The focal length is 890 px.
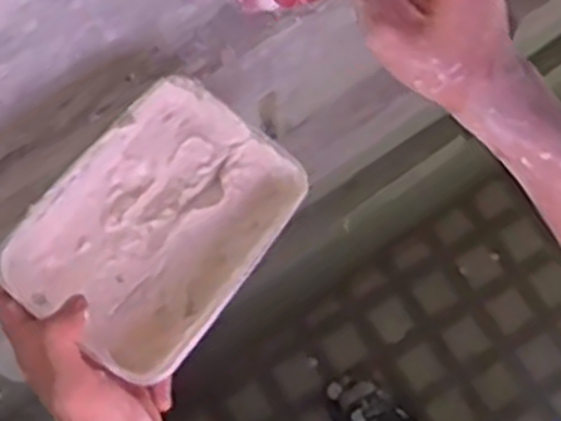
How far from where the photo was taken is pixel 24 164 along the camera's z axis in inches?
22.79

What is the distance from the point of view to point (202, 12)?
22.95 inches

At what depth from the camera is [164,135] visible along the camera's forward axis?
0.551 meters

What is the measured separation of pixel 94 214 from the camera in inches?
21.02

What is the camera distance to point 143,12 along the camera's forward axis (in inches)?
22.04

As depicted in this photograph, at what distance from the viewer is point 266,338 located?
1.577 metres

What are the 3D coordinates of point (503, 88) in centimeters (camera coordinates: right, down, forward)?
(10.7, -5.9, 42.1)

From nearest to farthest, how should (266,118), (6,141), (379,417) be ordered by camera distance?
(6,141) < (266,118) < (379,417)

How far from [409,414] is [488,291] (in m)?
0.274

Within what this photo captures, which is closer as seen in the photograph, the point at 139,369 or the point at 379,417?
the point at 139,369

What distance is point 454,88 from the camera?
41.5 cm

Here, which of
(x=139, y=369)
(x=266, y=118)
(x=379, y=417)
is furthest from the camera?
(x=379, y=417)

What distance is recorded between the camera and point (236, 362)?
1.561 meters

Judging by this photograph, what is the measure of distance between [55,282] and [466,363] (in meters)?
1.158

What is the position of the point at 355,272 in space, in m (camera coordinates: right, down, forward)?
(0.140, 0.115, 1.646)

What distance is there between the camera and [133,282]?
528mm

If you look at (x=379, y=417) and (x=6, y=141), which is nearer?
(x=6, y=141)

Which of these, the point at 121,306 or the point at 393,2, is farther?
the point at 121,306

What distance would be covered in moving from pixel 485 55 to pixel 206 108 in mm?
199

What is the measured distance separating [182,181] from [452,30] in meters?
0.219

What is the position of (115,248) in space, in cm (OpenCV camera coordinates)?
(-9.7, 2.2, 53.1)

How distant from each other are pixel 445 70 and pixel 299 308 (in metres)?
1.214

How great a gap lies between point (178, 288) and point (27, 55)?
16.0cm
